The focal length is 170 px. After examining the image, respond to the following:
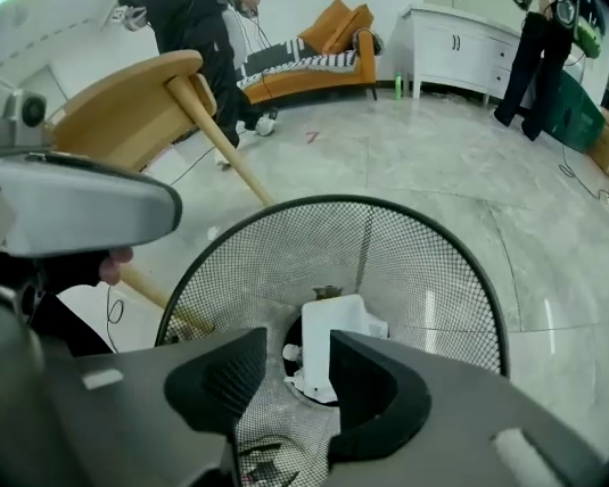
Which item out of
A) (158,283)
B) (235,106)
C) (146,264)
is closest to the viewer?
(158,283)

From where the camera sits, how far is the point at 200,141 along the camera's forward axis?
153.2cm

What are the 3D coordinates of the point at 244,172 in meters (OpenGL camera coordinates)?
(-0.162, 0.193, -0.430)

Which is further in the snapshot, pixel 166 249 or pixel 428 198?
pixel 166 249

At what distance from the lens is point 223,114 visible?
2.361 ft

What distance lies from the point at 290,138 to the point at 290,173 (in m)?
0.390

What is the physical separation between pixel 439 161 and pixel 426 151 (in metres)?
0.076

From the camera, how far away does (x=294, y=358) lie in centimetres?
27.6

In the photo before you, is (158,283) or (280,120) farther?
(280,120)

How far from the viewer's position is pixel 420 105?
3.040 feet

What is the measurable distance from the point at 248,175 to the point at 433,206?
523mm

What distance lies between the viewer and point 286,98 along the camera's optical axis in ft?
4.763

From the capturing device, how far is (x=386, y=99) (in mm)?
1075

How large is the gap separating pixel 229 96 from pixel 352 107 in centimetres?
84.6

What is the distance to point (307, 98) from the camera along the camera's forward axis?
1451 mm

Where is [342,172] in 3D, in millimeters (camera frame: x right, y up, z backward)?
(136, 256, -588)

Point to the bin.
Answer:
[387, 254]

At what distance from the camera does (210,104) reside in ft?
0.992

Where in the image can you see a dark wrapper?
(262, 471)
